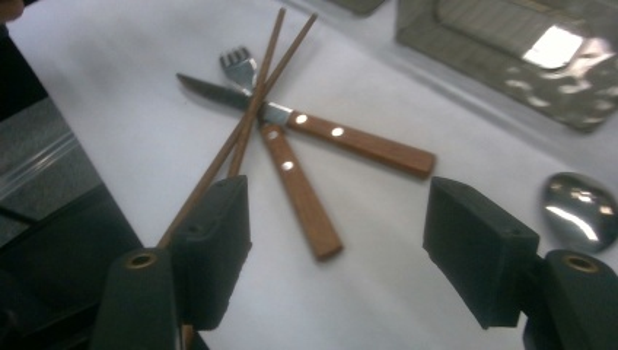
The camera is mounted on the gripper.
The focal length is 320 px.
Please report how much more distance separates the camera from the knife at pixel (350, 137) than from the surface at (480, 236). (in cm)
Approx. 12.6 centimeters
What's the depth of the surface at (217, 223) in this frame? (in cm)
Approx. 7.3 centimeters
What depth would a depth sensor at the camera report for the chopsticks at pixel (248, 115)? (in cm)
Approx. 22.3 centimeters
